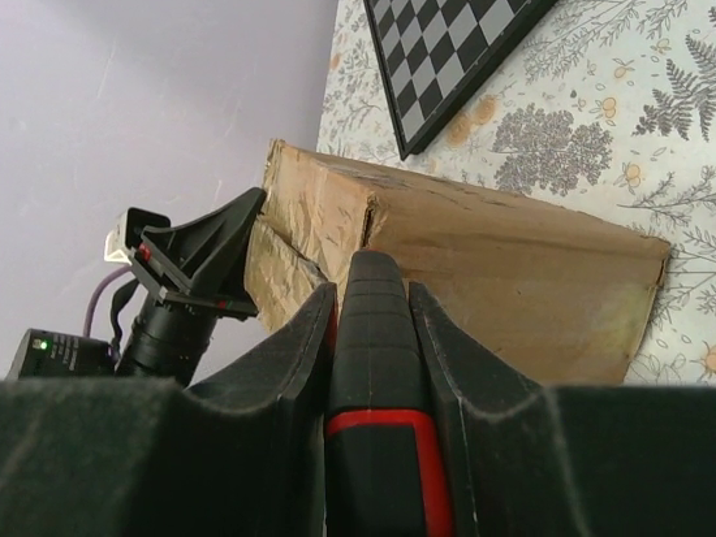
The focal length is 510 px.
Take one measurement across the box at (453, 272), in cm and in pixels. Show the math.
Physical size ~ 24.5 cm
Edge pixels: (272, 231), (647, 317)
Size in pixels = sqrt((647 - 272)**2 + (317 - 231)**2) = 385 px
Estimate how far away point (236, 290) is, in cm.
37.6
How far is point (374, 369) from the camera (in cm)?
9.1
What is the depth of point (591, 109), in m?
0.395
